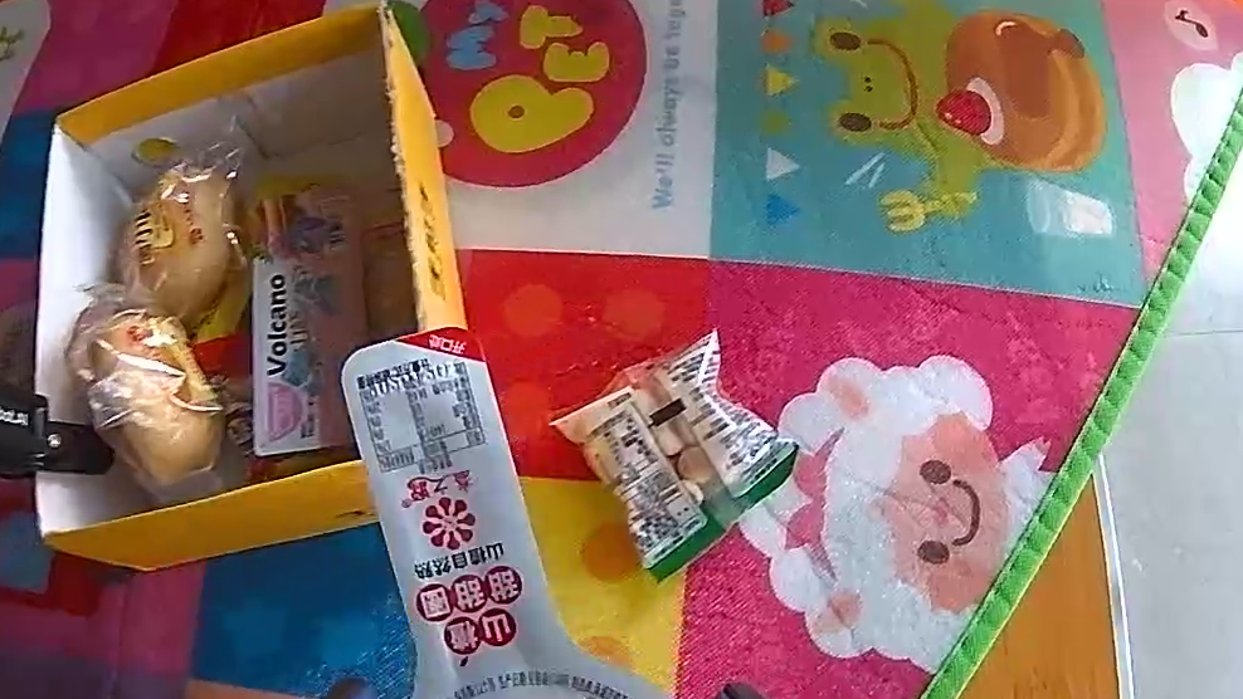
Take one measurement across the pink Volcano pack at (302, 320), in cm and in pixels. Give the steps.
Real span ≈ 4.5 cm
Edges: (251, 322), (368, 319)
Apparent span = √((368 - 251)² + (322 - 319)²) = 117 px
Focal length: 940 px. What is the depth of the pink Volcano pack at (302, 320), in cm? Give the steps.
Distance from the camera = focal length × real span / apparent span = 940 × 4.5 / 117 = 36.2 cm
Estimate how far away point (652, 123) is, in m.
0.386
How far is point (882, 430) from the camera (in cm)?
34.3
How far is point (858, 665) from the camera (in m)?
0.327
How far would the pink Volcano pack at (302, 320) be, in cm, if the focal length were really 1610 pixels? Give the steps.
Distance from the camera = focal length × real span / apparent span = 1610 × 4.5 / 117 = 61.9 cm
